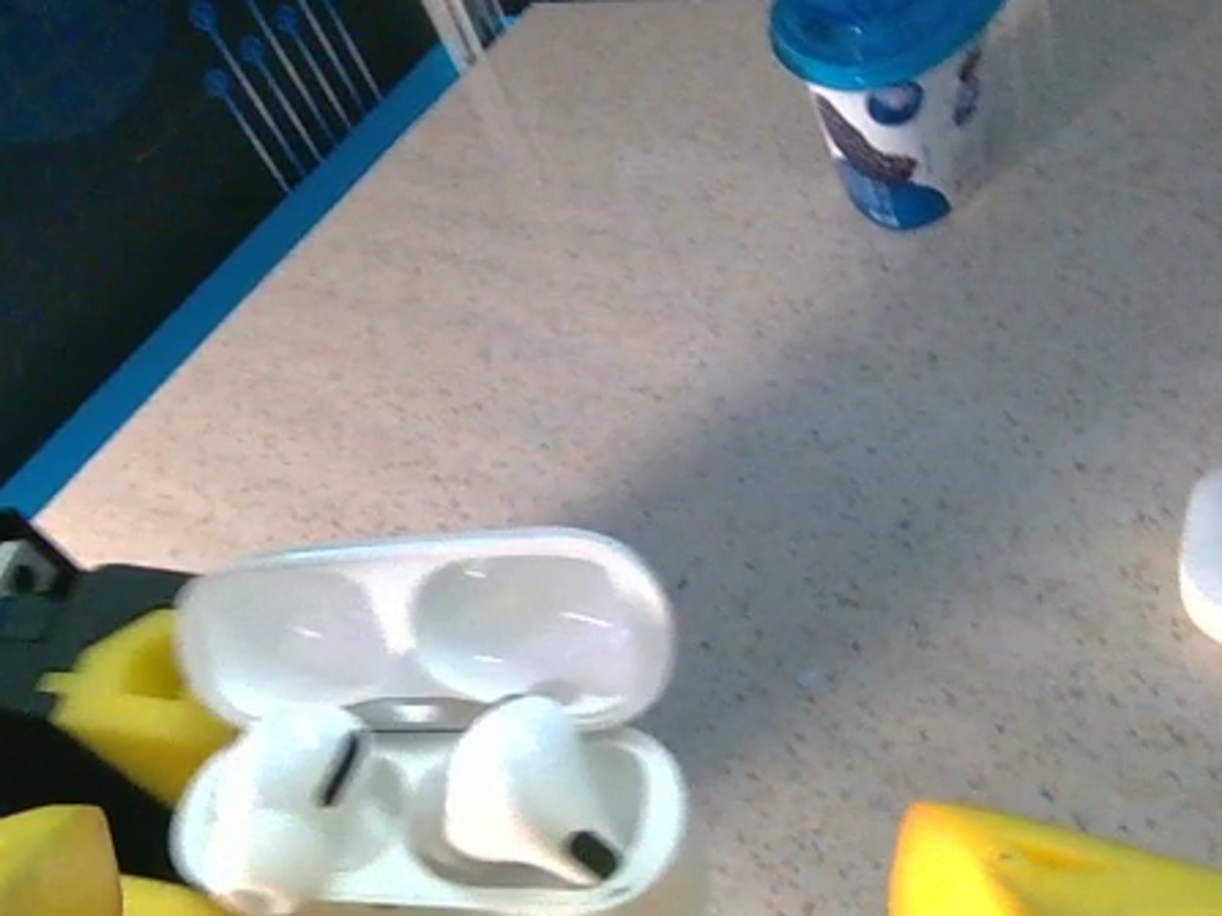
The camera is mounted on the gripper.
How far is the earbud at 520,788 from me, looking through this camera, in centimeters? 10.7 cm
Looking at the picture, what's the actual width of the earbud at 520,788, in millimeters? 17 mm
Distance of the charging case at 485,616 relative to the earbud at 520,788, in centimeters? 2.2 cm
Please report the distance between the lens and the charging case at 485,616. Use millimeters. 123 mm
